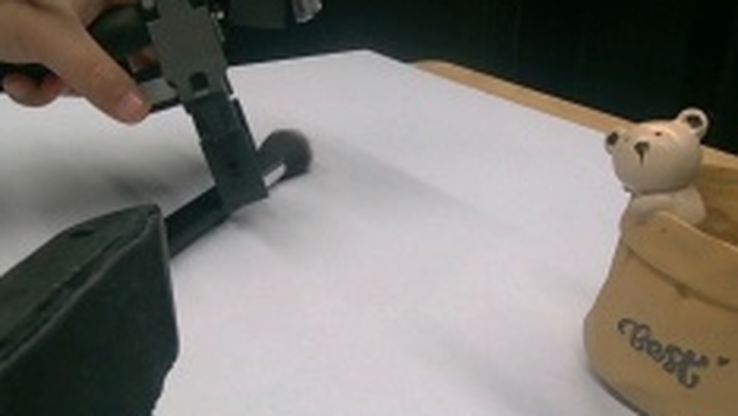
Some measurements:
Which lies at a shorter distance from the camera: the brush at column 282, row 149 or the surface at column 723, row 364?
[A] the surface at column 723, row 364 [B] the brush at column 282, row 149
[A] the surface at column 723, row 364

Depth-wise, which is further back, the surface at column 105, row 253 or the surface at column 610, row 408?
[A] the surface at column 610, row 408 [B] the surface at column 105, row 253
[A] the surface at column 610, row 408

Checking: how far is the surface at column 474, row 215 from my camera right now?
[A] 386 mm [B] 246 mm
[A] 386 mm

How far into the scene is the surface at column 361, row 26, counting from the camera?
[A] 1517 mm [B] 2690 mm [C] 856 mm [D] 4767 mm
[A] 1517 mm

